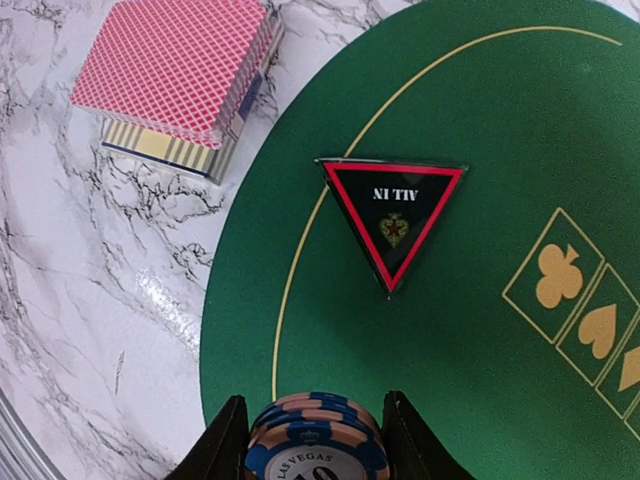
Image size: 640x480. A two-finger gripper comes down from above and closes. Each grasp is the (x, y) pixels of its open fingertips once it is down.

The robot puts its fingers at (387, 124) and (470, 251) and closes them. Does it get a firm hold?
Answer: Yes

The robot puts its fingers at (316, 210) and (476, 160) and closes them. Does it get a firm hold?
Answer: Yes

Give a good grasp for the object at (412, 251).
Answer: [[295, 156], [453, 237]]

